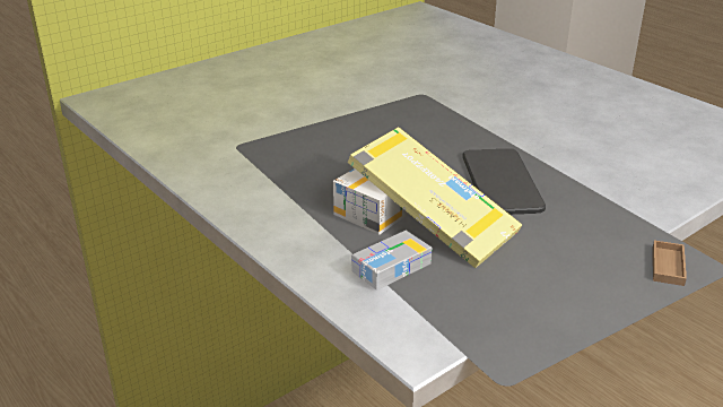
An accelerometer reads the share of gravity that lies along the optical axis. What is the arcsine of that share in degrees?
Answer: 32°
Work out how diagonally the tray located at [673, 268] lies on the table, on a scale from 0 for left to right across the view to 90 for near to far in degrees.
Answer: 73°
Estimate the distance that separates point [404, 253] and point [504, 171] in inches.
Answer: 10 inches
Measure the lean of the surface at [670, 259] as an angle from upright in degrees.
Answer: 90°
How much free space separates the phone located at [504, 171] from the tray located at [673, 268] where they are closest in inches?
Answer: 5 inches
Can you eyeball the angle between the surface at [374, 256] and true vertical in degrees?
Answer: 90°
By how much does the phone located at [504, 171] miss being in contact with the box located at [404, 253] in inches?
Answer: 5 inches
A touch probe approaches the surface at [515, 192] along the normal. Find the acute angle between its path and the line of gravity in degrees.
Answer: 0°
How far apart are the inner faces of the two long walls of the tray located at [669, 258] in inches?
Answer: 1 inch
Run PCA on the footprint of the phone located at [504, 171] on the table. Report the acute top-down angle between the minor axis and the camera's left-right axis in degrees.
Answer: 5°
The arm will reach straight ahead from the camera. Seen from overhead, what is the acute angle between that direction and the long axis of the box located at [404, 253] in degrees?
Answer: 52°
